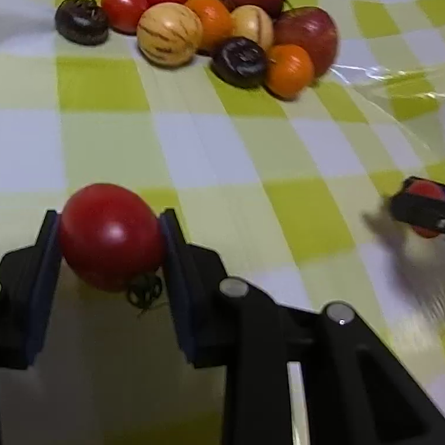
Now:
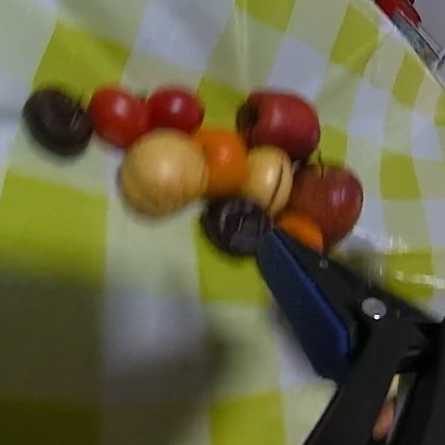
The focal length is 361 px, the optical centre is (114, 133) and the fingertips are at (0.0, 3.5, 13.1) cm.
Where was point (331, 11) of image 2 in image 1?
out of view
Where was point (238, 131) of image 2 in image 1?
[221, 5]
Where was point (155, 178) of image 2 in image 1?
[163, 32]
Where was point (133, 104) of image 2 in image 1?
out of view
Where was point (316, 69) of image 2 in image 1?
out of view
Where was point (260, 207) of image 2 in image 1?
[252, 42]
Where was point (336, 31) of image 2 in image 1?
out of view
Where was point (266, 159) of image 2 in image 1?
[245, 13]
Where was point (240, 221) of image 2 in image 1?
[239, 53]
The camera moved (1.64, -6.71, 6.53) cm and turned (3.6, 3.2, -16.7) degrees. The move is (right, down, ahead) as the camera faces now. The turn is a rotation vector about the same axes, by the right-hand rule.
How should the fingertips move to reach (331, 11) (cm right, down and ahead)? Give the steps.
Same point in image 1: out of view, so can't triangulate
Depth by eye ≈ 25.0 cm
Right of the camera ≈ 18.2 cm
Down from the camera ≈ -10.2 cm
From the fingertips = (right, down, depth) - fingertips = (18.2, -10.2, 25.0) - (0.0, 3.5, 13.1) = (18.2, -13.7, 11.9) cm
Between the fingers? no
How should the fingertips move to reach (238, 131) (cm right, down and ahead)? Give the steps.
Same point in image 1: (221, 5)
Lens distortion: too large to triangulate
Depth by eye ≈ 26.1 cm
Right of the camera ≈ 9.4 cm
Down from the camera ≈ -0.2 cm
From the fingertips = (right, down, depth) - fingertips = (9.4, -0.2, 26.1) - (0.0, 3.5, 13.1) = (9.4, -3.7, 13.0) cm
Between the fingers? no
